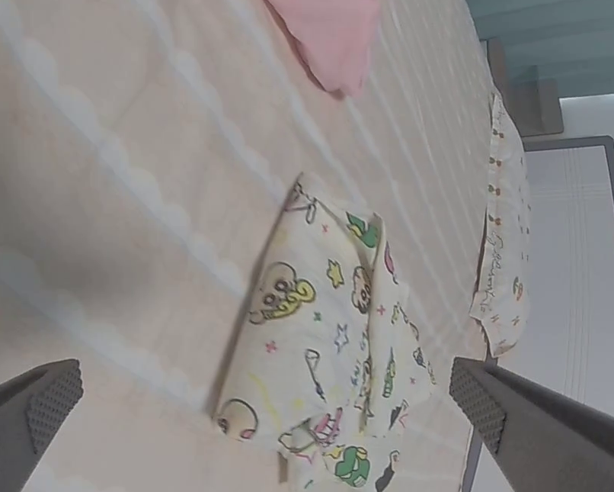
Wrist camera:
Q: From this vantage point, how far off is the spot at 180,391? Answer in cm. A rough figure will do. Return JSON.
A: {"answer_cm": 23}
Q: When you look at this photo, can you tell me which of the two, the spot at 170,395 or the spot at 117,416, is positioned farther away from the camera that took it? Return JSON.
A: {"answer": "spot at 170,395"}
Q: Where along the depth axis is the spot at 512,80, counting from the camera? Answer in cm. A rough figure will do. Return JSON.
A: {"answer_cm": 167}
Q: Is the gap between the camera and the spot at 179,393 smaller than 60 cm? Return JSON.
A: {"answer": true}
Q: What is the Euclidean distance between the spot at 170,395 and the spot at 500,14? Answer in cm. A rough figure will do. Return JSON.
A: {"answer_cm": 178}
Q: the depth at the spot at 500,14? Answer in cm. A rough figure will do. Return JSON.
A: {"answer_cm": 138}
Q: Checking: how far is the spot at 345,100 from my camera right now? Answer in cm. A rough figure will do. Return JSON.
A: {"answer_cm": 38}
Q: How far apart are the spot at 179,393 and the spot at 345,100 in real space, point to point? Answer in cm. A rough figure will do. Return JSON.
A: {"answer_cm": 31}
